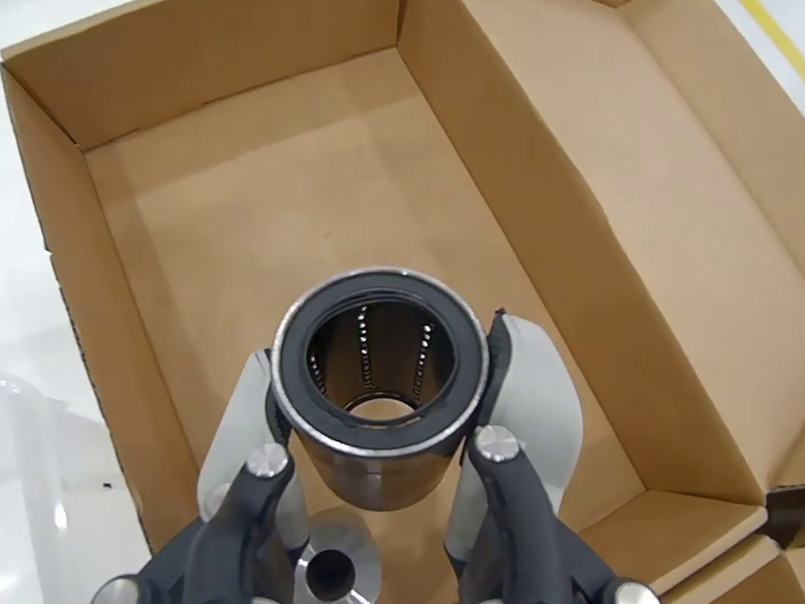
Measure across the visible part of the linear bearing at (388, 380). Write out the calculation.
Physical span: about 5.2 cm
Opposite edges: (299, 435), (480, 325)
Span in pixels = sqrt((480 - 299)^2 + (435 - 325)^2) = 212 px
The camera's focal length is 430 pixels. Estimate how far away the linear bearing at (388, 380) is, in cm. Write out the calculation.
Depth = focal length * physical span / span in pixels = 430 * 5.2 / 212 = 10.5 cm
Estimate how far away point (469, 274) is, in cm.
23.9
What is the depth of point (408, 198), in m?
0.25
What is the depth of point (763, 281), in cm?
23.3
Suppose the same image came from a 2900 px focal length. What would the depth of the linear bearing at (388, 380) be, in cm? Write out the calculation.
Depth = focal length * physical span / span in pixels = 2900 * 5.2 / 212 = 71.1 cm
